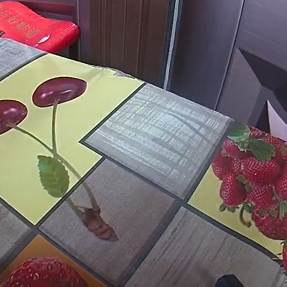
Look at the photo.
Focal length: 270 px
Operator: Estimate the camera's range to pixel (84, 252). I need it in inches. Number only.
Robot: 4.3
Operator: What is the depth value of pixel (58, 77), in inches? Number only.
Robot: 8.0
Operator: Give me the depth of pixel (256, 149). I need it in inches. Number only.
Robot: 6.3
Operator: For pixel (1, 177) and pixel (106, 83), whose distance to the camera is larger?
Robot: pixel (106, 83)
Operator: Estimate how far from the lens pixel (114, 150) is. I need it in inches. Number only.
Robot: 6.0
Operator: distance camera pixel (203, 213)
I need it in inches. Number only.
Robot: 5.1
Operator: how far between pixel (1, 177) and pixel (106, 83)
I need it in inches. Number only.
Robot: 4.0
